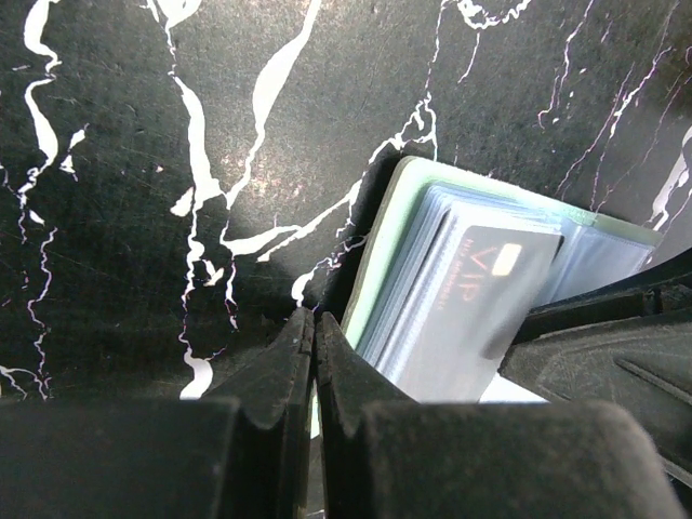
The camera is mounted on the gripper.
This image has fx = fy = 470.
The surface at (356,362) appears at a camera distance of 99 millimetres.
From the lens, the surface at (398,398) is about 82 millimetres away.
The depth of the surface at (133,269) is 115 millimetres.
